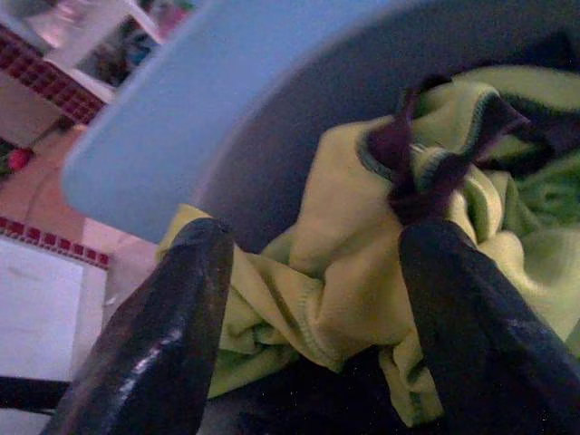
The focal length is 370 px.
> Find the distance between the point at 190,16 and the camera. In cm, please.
27.5 cm
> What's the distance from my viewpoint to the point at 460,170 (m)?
0.122 m
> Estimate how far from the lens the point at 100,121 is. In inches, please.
11.7 in
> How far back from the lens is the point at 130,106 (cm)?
29.5 cm
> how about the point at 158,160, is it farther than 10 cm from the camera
yes
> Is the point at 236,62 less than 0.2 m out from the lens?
no
